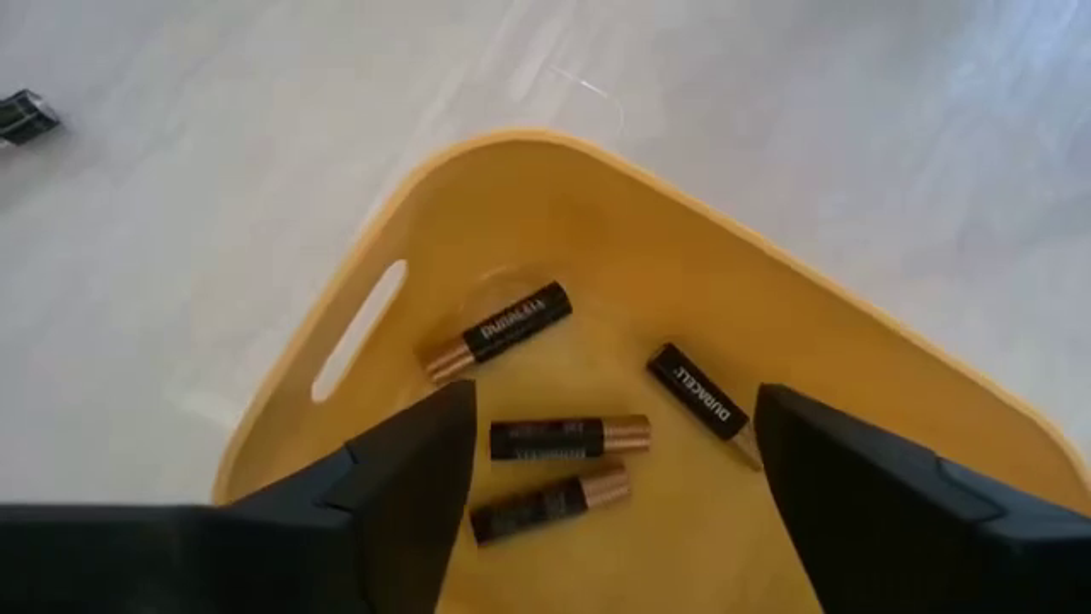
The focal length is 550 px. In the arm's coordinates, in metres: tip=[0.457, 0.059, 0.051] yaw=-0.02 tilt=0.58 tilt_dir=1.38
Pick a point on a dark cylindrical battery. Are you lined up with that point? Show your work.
Dark cylindrical battery: pixel (570, 437)
Going straight down, the gripper lands at: (570, 417)
Error right in the image ≈ -0.001 m
Error up in the image ≈ -0.006 m
Image right, in the arm's axes = (cos(yaw), sin(yaw)) = (cos(-0.02), sin(-0.02)) = (1.000, -0.020)
Image up, in the arm's axes = (-sin(yaw), cos(yaw)) = (0.020, 1.000)
Move = error right × image right + error up × image up = -0.001 × (1.000, -0.020) + (-0.006) × (0.020, 1.000) = (-0.001, -0.006) m
Target = tip + move = (0.457, 0.059) + (-0.001, -0.006) = (0.456, 0.053) m
Length of the move = √((-0.001)² + (-0.006)²) = 0.006 m
Lined up (within 0.02 m)? 0.006 < 0.02, so yes
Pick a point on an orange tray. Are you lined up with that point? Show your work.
Orange tray: pixel (524, 210)
Going straight down, the gripper lands at: (570, 417)
Error right in the image ≈ -0.015 m
Error up in the image ≈ 0.046 m
Image right, in the arm's axes = (cos(yaw), sin(yaw)) = (cos(-0.02), sin(-0.02)) = (1.000, -0.020)
Image up, in the arm's axes = (-sin(yaw), cos(yaw)) = (0.020, 1.000)
Move = error right × image right + error up × image up = -0.015 × (1.000, -0.020) + 0.046 × (0.020, 1.000) = (-0.014, 0.046) m
Target = tip + move = (0.457, 0.059) + (-0.014, 0.046) = (0.443, 0.105) m
Length of the move = √((-0.014)² + 0.046²) = 0.048 m
Lined up (within 0.02 m)? 0.048 ≥ 0.02, so no
